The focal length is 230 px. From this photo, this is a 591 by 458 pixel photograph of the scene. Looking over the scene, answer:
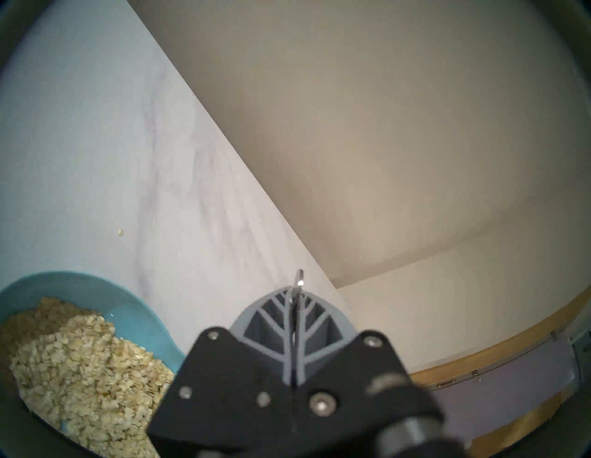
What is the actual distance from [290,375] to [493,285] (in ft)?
4.523

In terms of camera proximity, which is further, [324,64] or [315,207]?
[315,207]

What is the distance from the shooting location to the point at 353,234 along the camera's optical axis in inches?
45.42

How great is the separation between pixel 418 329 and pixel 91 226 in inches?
51.28

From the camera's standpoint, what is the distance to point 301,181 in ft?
3.114

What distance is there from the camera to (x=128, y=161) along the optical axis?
312 mm

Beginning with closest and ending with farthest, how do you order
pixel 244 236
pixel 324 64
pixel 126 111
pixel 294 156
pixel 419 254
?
pixel 126 111 < pixel 244 236 < pixel 324 64 < pixel 294 156 < pixel 419 254

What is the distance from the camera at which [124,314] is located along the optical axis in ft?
0.675

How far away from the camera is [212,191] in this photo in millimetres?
495

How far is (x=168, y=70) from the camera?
19.62 inches

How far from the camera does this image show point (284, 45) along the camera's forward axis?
0.625 m

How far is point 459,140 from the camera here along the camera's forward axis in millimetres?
812

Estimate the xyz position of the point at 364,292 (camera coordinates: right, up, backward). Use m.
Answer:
(0.435, -0.385, -1.369)

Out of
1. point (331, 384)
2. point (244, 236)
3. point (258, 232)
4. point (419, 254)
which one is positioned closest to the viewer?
point (331, 384)

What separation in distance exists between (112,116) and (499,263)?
1.592 metres

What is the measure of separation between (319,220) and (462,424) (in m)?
1.999

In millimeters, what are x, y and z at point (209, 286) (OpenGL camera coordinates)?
(-146, -96, -375)

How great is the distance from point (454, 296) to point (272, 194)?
1051 mm

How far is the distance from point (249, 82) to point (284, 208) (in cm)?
53.1

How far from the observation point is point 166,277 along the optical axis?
30.3cm

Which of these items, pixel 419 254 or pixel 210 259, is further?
pixel 419 254

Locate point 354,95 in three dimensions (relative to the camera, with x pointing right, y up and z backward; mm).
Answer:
(205, 460, -725)

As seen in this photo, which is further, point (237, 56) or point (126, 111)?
point (237, 56)
